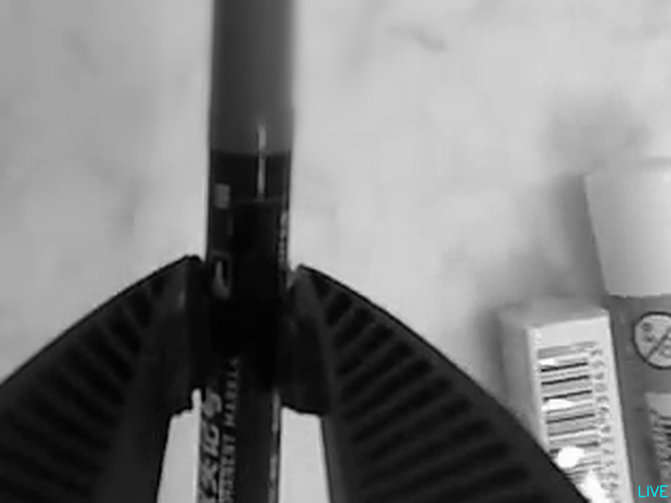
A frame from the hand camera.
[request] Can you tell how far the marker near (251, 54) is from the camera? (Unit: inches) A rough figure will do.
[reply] 5
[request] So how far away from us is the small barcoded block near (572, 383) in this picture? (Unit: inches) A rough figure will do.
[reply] 7
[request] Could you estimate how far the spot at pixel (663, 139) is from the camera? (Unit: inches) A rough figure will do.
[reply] 7
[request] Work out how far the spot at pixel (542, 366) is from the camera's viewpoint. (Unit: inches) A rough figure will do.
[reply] 7
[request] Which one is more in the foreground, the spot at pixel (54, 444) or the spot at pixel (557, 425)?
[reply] spot at pixel (54, 444)
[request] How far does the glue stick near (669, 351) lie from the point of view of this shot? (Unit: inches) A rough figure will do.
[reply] 7
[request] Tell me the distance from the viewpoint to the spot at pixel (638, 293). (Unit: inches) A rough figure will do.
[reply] 7
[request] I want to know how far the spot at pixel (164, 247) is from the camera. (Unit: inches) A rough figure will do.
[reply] 7
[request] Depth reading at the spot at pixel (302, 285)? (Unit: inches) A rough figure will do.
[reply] 5
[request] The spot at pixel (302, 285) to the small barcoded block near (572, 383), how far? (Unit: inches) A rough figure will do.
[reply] 3
